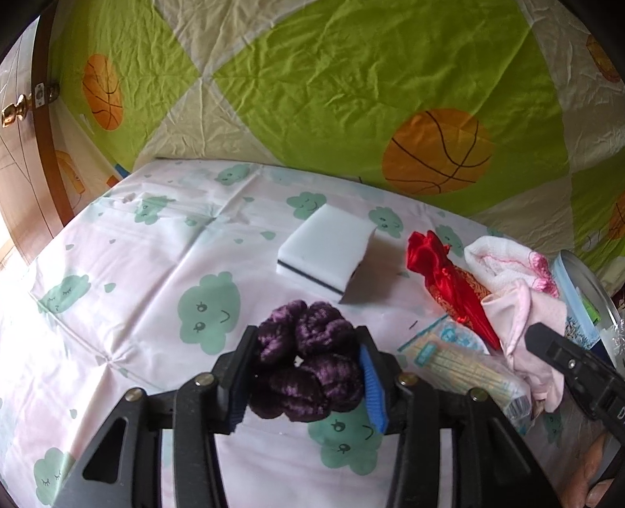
Not the pixel distance, the real one: how far is the purple scrunchie near (309,366) from the point at (163,149) in cm?

41.3

Between the point at (311,397) and the point at (237,446), how far is it in cm?

6.3

Identify the one closer to the camera: the point at (237,446) or the point at (465,315).

point at (237,446)

